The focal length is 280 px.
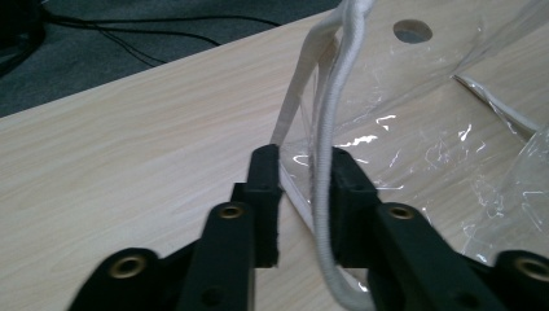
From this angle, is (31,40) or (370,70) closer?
(370,70)

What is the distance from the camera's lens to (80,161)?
0.894ft

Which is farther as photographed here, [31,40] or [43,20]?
[43,20]

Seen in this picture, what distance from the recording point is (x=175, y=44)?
4.219ft

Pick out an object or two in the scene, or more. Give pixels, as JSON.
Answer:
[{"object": "white cord handle", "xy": [324, 130]}]

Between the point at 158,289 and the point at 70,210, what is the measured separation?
9.70 inches

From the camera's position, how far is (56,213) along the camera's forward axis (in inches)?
9.76

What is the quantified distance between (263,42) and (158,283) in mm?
340

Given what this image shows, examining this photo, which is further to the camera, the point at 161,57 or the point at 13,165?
the point at 161,57

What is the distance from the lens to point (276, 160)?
9.6 centimetres

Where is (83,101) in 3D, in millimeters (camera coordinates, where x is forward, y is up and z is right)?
(309, 60, -212)

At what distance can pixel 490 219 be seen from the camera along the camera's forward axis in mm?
246

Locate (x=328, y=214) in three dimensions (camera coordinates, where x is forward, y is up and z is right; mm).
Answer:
(86, -18, 16)

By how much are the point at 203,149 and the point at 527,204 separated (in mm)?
304

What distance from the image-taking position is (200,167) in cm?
26.9

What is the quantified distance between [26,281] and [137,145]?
0.454 feet

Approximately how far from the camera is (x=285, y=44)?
352 millimetres

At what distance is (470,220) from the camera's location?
24.5cm
